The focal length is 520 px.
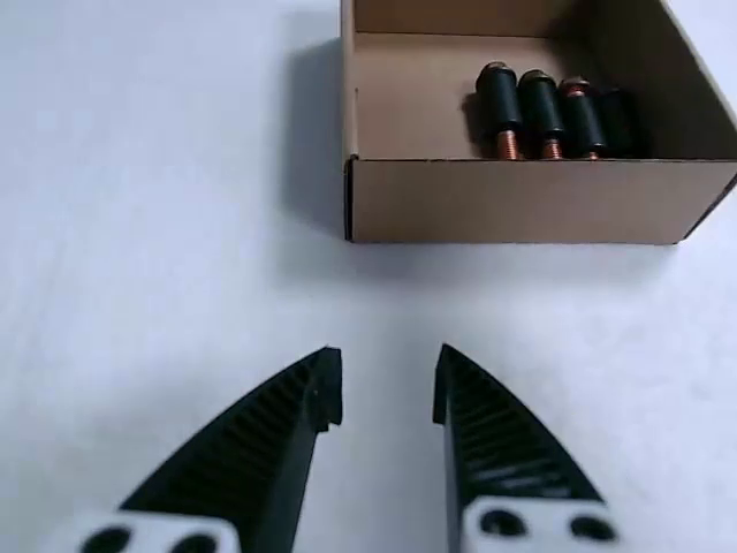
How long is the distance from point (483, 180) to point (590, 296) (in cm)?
7.2

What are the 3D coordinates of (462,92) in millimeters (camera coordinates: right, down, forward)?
(52, -103, 293)

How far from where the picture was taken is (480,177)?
0.646 ft

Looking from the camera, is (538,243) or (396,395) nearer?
(396,395)

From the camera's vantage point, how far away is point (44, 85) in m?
0.287

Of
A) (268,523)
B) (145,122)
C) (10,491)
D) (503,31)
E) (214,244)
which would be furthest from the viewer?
(503,31)

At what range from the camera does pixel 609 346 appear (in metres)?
0.210

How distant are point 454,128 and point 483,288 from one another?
0.100 metres

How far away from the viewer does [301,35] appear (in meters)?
0.324

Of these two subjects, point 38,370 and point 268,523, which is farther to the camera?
point 38,370

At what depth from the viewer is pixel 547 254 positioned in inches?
9.26

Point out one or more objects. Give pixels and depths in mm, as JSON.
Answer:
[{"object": "box", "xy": [518, 202], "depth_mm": 212}]

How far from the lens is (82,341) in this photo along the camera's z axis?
0.200 metres

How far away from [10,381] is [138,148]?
4.99 inches

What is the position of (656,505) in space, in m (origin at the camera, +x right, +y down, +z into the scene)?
(0.097, 0.077, 0.176)

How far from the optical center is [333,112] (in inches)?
11.19

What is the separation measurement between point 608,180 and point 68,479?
22.1cm

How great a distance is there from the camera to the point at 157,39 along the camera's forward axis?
31.5 centimetres
